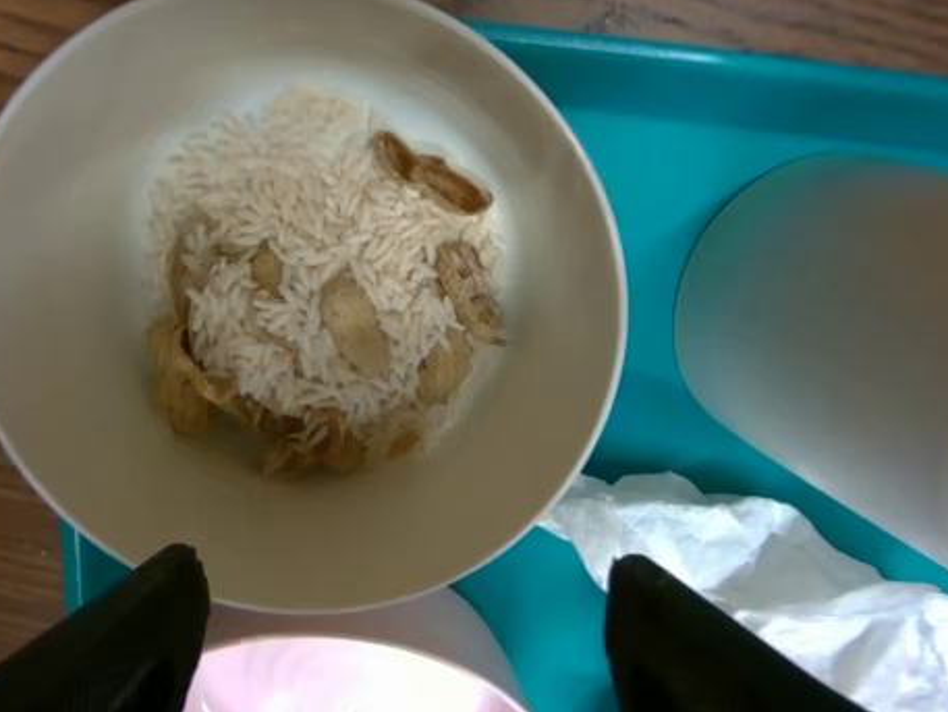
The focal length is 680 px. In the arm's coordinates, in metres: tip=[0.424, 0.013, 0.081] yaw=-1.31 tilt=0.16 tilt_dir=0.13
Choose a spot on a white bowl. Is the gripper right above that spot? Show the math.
White bowl: at (345, 544)
Going straight down, the gripper lands at: (398, 401)
Offset right in the picture ≈ -0.013 m
Offset up in the picture ≈ -0.028 m
Picture right, in the arm's axes = (cos(yaw), sin(yaw)) = (cos(-1.31), sin(-1.31)) = (0.258, -0.966)
Picture up, in the arm's axes = (-sin(yaw), cos(yaw)) = (0.966, 0.258)
Move = offset right · picture right + offset up · picture up = -0.013 · (0.258, -0.966) + (-0.028) · (0.966, 0.258) = (-0.030, 0.005) m
Target = tip + move = (0.424, 0.013) + (-0.030, 0.005) = (0.394, 0.018) m
Length of the move = √((-0.030)² + 0.005²) = 0.030 m
Lined up (within 0.02 m)? 0.030 ≥ 0.02, so no
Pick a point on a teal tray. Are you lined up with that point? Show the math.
Teal tray: at (689, 115)
Going straight down, the gripper lands at: (398, 401)
Offset right in the picture ≈ 0.065 m
Offset up in the picture ≈ 0.065 m
Picture right, in the arm's axes = (cos(yaw), sin(yaw)) = (cos(-1.31), sin(-1.31)) = (0.258, -0.966)
Picture up, in the arm's axes = (-sin(yaw), cos(yaw)) = (0.966, 0.258)
Move = offset right · picture right + offset up · picture up = 0.065 · (0.258, -0.966) + 0.065 · (0.966, 0.258) = (0.080, -0.046) m
Target = tip + move = (0.424, 0.013) + (0.080, -0.046) = (0.504, -0.033) m
Length of the move = √(0.080² + (-0.046)²) = 0.092 m
Lined up (within 0.02 m)? 0.092 ≥ 0.02, so no
